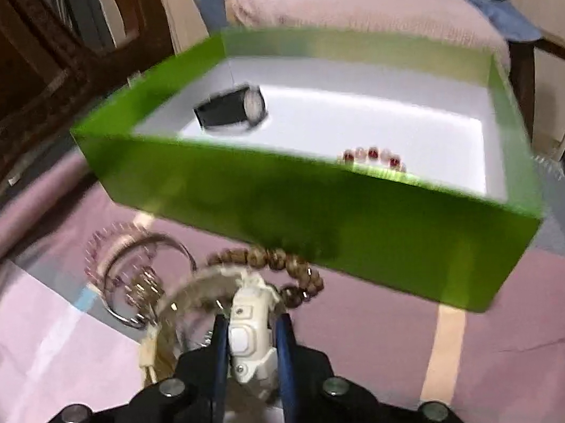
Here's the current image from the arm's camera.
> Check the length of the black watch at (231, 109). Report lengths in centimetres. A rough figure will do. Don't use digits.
Six centimetres
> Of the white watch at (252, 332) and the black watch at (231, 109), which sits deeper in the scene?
The black watch
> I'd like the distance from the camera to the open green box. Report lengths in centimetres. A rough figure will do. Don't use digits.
Thirteen centimetres
